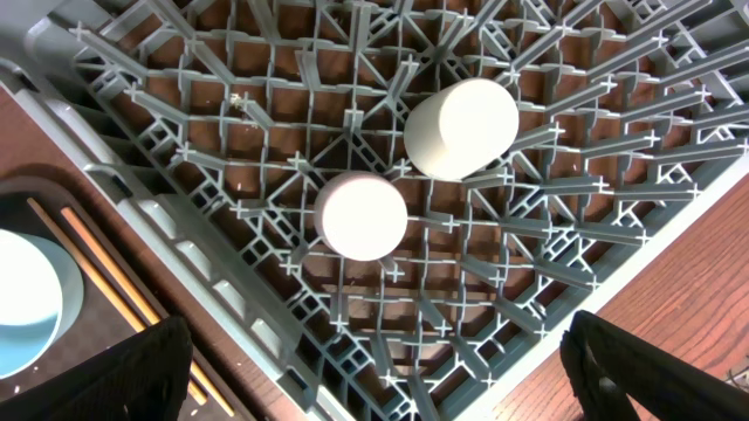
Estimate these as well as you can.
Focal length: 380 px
On a centred gripper, which side is a bumper pad against the grey rack at (531, 202) least needed, right or left?
left
Does dragging the grey rack at (531, 202) leftward take it away from the middle of the image?
no
